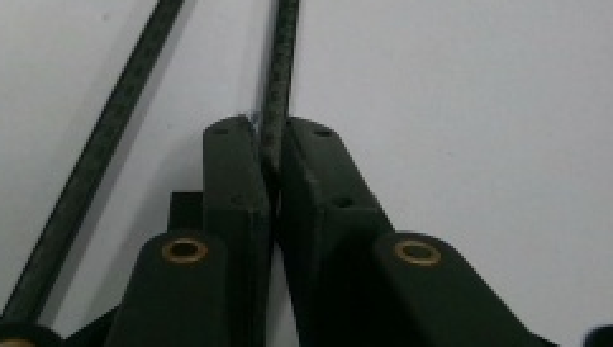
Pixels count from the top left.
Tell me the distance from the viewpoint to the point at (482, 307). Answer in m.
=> 0.064 metres
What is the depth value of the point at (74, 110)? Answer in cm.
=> 11.1 centimetres
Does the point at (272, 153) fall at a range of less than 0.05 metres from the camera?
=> no
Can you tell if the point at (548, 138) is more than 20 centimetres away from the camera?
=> no
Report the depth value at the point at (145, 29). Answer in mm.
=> 119 millimetres
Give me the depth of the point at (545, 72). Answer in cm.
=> 14.0 centimetres
